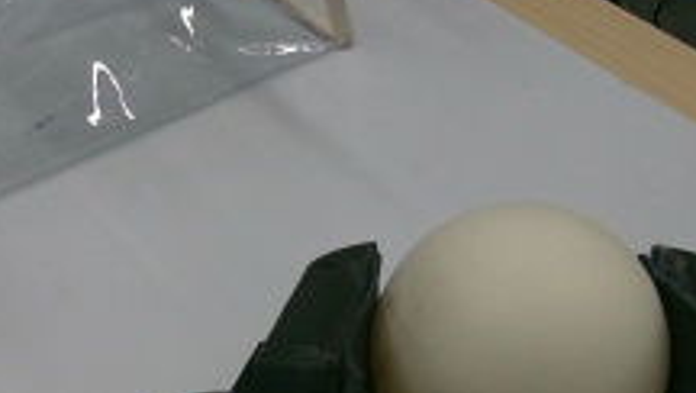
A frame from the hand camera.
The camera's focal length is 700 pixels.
Question: how much further is the point at 433,56 than the point at 397,153 from the cam
(Unit: metres) Return JSON.
Answer: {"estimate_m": 0.056}

Question: Please determine whether the point at 243,98 is closer to the camera than the cream-white ball at 520,349. Return JSON.
Answer: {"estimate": false}

Question: In this picture, how far from the camera is the point at 281,30? (Unit: metres) Return JSON.
Answer: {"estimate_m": 0.422}

Question: Estimate the real-world distance between the point at 494,133 and the cream-white ball at 520,349. (Unit: metres) Return JSON.
Answer: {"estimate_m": 0.290}

Question: Which one is closer to the lens, the point at 642,11 or the point at 53,359, in this image? Return JSON.
Answer: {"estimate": "point at 53,359"}

